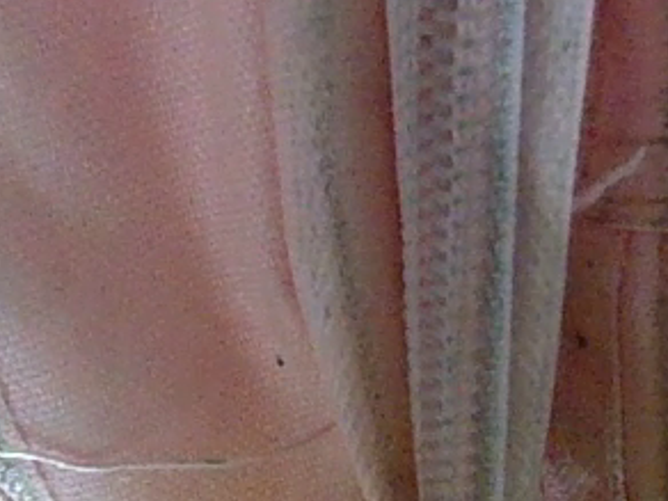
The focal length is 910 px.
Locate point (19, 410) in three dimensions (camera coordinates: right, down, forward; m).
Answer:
(-0.033, 0.017, 0.099)

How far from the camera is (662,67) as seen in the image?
7.7 cm

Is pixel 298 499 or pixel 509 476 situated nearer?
pixel 509 476

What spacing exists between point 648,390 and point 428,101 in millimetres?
36

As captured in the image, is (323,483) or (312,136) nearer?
(312,136)

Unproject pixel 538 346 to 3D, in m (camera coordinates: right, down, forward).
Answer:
(0.017, 0.008, 0.073)

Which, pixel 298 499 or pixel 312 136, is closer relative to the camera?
pixel 312 136

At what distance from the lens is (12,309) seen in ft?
0.313

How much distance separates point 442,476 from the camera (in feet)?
0.242

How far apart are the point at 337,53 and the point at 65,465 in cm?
5.5

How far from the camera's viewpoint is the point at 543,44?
6.8cm

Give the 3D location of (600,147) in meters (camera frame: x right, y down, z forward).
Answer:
(0.024, -0.009, 0.081)

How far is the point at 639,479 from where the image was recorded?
0.085 m

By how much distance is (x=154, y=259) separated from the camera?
96 millimetres

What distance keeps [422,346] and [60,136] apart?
0.141 feet

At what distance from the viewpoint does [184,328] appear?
98 millimetres

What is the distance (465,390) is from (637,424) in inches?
0.89

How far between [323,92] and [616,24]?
0.027 metres

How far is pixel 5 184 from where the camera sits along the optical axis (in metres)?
0.092

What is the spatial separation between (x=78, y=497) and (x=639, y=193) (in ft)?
0.222

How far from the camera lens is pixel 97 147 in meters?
0.092
